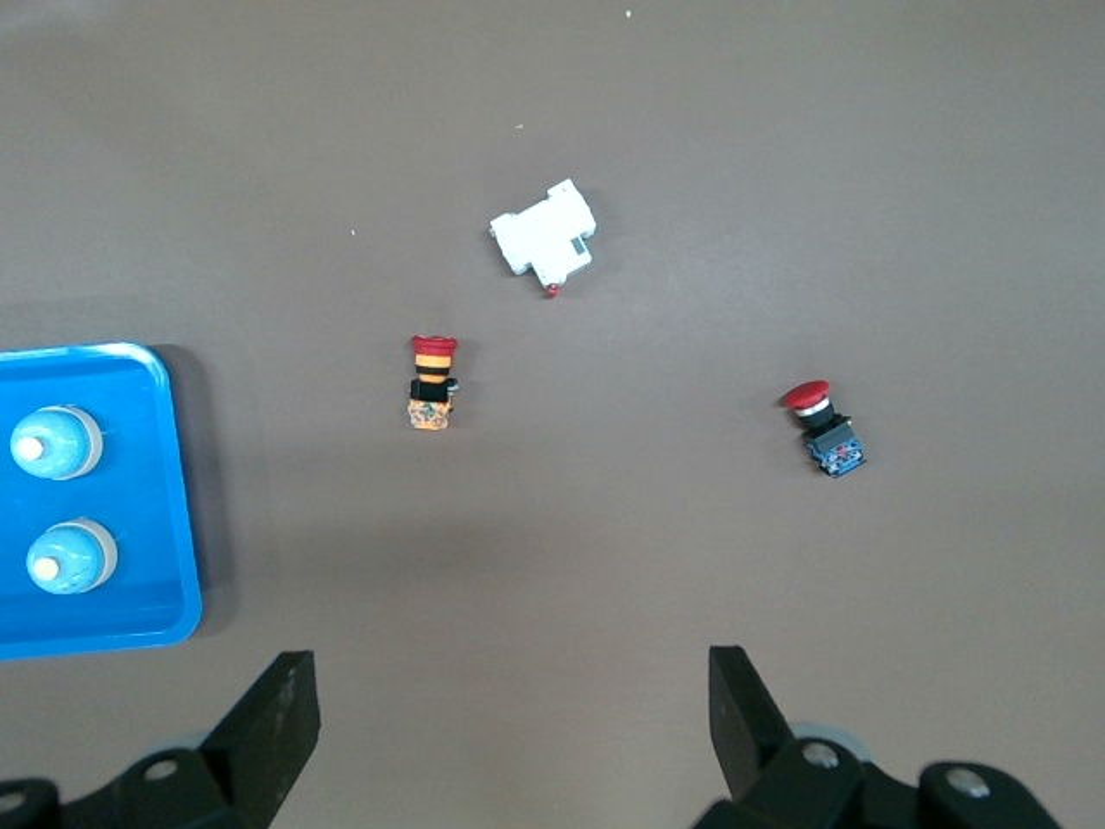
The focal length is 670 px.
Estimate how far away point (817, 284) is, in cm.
56.8
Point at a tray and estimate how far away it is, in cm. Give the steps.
Location: (147, 605)
Edges: (82, 346), (102, 650)
Apparent span = √((102 - 82)² + (650 - 346)²) = 305 px
Physical span ≈ 26.1 cm
Depth = focal length · physical span / apparent span = 670 · 26.1 / 305 = 57.3 cm
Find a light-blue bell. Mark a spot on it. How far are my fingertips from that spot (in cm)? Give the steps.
Where the fingertips would meet: at (512, 660), depth ≈ 16.4 cm
Light-blue bell: at (56, 441), depth ≈ 54.7 cm
Forward = object depth - fingertip depth = 54.7 - 16.4 = 38.3 cm
Right of the fingertips ≈ -40.3 cm
Down from the fingertips ≈ -4.0 cm
Distance = √(forward² + right² + down²) = √(38.3² + (-40.3)² + (-4.0)²) = 55.7 cm
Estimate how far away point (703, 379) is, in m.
0.577
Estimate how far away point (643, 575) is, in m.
0.595
